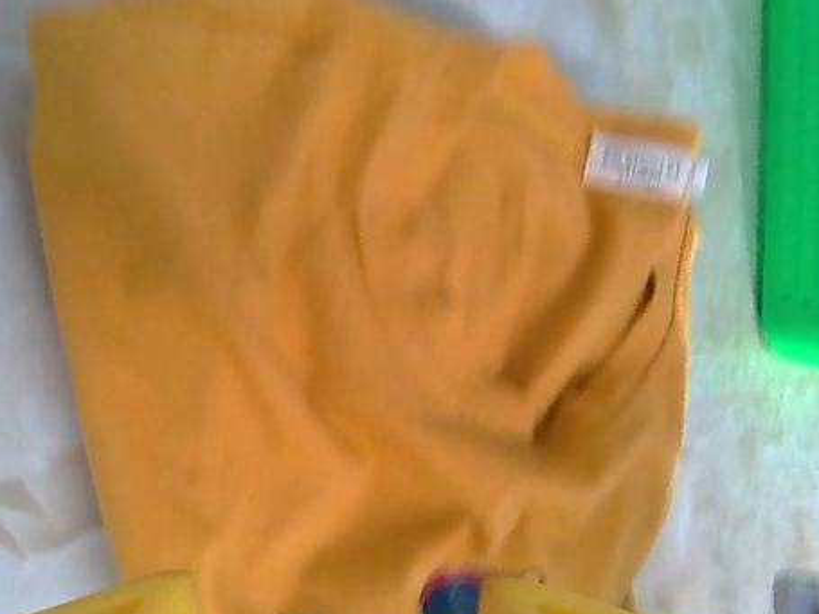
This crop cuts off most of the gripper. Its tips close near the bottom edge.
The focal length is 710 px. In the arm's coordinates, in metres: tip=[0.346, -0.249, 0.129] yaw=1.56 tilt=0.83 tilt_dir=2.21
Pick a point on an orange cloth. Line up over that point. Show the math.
Orange cloth: pixel (378, 355)
Going straight down, the gripper lands at: (45, 486)
Gap right in the image ≈ 0.097 m
Gap up in the image ≈ 0.035 m
Image right, in the arm's axes = (cos(yaw), sin(yaw)) = (cos(1.56), sin(1.56)) = (0.011, 1.000)
Image up, in the arm's axes = (-sin(yaw), cos(yaw)) = (-1.000, 0.011)
Move = gap right * image right + gap up * image up = 0.097 * (0.011, 1.000) + 0.035 * (-1.000, 0.011) = (-0.034, 0.097) m
Target = tip + move = (0.346, -0.249) + (-0.034, 0.097) = (0.312, -0.152) m
Distance to move = sqrt((-0.034)^2 + 0.097^2) = 0.103 m
Lined up before the move (within 0.02 m)? 0.103 >= 0.02, so no
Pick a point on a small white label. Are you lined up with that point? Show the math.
Small white label: pixel (623, 164)
Going straight down, the gripper lands at: (45, 486)
Gap right in the image ≈ 0.223 m
Gap up in the image ≈ 0.115 m
Image right, in the arm's axes = (cos(yaw), sin(yaw)) = (cos(1.56), sin(1.56)) = (0.011, 1.000)
Image up, in the arm's axes = (-sin(yaw), cos(yaw)) = (-1.000, 0.011)
Move = gap right * image right + gap up * image up = 0.223 * (0.011, 1.000) + 0.115 * (-1.000, 0.011) = (-0.113, 0.224) m
Target = tip + move = (0.346, -0.249) + (-0.113, 0.224) = (0.233, -0.025) m
Distance to move = sqrt((-0.113)^2 + 0.224^2) = 0.251 m
Lined up (within 0.02 m)? 0.251 >= 0.02, so no
